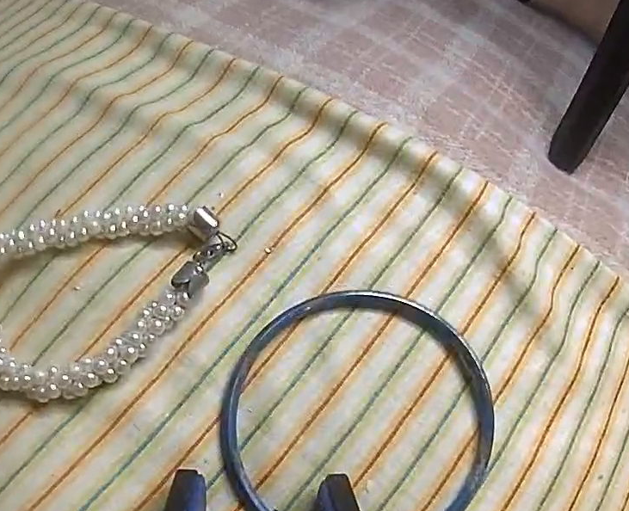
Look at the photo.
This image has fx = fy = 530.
* **point (x=188, y=139) distance from viewpoint:** 16.1 cm.
* **camera-to-point (x=178, y=307) distance:** 13.4 cm.
* **further back: point (x=387, y=356) or point (x=133, y=58):** Point (x=133, y=58).
